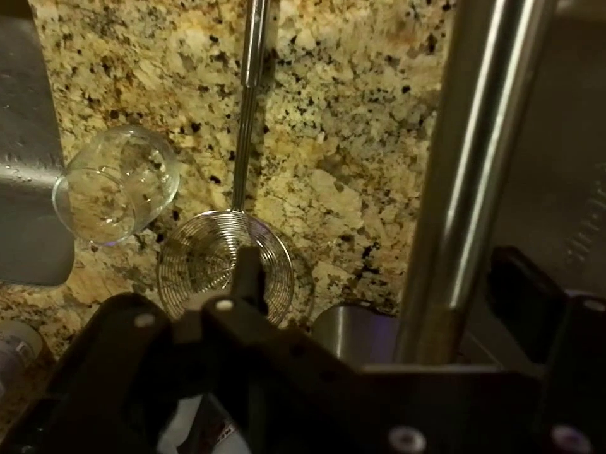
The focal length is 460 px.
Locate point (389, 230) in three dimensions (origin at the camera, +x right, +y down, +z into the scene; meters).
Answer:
(0.085, 0.003, 0.456)

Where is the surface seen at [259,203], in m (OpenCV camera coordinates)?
(-0.043, -0.023, 0.461)

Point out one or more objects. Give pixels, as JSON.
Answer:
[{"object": "glass", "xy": [118, 182]}, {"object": "wire strainer", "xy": [200, 233]}]

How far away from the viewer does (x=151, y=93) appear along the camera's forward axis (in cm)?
41.8

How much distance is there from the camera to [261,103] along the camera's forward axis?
41.0 cm

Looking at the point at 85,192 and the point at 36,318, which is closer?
the point at 85,192

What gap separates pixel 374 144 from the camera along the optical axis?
417mm

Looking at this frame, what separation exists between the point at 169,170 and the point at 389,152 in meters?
0.202

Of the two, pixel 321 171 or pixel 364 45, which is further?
pixel 321 171

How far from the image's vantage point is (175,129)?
1.418ft

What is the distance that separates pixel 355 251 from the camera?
1.551ft

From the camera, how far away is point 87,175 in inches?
17.83

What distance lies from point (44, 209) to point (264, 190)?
1.066 ft

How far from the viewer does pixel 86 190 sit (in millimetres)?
466

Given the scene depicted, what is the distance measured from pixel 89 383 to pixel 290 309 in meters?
0.436

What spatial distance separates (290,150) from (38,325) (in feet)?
1.343

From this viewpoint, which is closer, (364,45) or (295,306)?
(364,45)

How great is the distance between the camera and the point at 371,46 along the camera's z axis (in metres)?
0.378
